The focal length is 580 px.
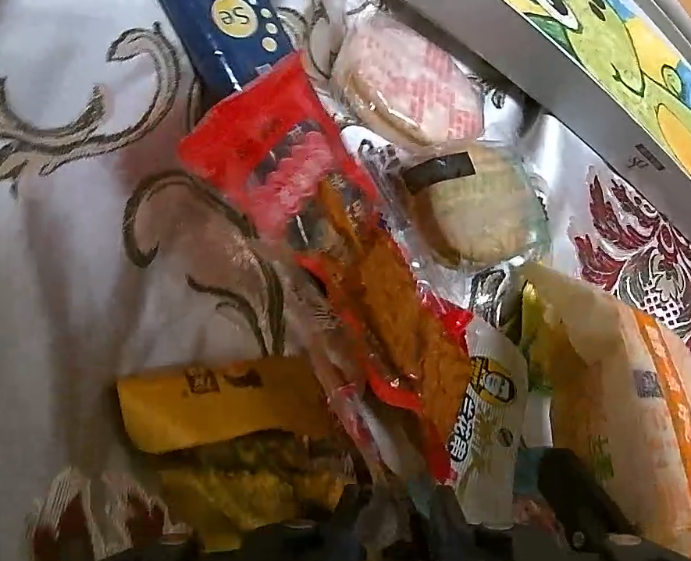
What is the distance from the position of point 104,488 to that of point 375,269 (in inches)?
3.94

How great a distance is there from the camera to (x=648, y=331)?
186 mm

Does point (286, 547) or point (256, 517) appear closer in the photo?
point (286, 547)

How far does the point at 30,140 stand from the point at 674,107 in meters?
0.476

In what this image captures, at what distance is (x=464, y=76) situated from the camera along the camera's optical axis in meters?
0.265

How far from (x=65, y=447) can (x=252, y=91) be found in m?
0.105

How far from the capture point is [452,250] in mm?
206

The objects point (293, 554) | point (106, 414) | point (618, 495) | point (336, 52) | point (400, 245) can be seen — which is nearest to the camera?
point (293, 554)

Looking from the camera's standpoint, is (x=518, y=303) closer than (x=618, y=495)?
No

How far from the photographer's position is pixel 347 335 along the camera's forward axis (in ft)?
0.573

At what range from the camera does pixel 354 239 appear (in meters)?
0.175

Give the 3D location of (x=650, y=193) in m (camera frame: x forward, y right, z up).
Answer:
(0.310, 0.177, 0.057)

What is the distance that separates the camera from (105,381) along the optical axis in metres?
0.136

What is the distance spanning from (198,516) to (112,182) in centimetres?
9.3

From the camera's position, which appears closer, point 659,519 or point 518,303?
point 659,519

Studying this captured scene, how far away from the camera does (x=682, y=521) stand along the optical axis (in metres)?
0.140

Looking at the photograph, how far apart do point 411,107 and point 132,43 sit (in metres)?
0.116

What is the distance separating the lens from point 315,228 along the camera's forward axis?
169mm

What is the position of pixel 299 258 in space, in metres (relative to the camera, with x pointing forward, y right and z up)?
(0.164, -0.013, 0.006)

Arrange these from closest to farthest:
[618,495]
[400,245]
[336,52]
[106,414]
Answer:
[106,414] → [618,495] → [400,245] → [336,52]

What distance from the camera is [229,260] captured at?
179 mm

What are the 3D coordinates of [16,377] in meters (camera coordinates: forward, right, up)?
(0.112, -0.072, -0.018)
